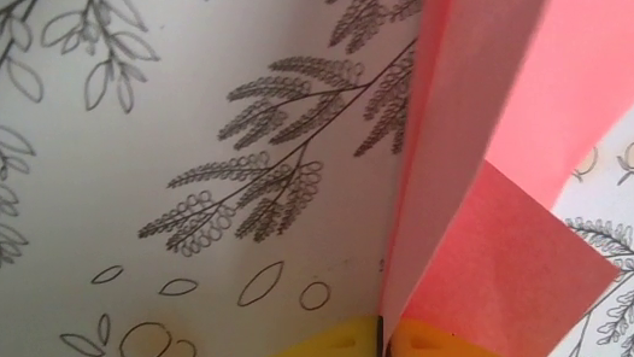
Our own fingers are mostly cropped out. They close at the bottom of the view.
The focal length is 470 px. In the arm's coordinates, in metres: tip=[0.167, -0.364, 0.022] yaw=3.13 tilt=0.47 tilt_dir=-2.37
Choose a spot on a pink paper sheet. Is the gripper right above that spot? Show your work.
Pink paper sheet: at (503, 286)
Spot straight below the gripper: (370, 325)
Gap right in the image ≈ 0.022 m
Gap up in the image ≈ 0.011 m
Image right, in the arm's axes = (cos(yaw), sin(yaw)) = (cos(3.13), sin(3.13)) = (-1.000, 0.012)
Image up, in the arm's axes = (-sin(yaw), cos(yaw)) = (-0.012, -1.000)
Move = gap right × image right + gap up × image up = 0.022 × (-1.000, 0.012) + 0.011 × (-0.012, -1.000) = (-0.022, -0.011) m
Goal = tip + move = (0.167, -0.364) + (-0.022, -0.011) = (0.145, -0.375) m
Distance to move = √((-0.022)² + (-0.011)²) = 0.025 m
Lined up (within 0.02 m)? 0.025 ≥ 0.02, so no
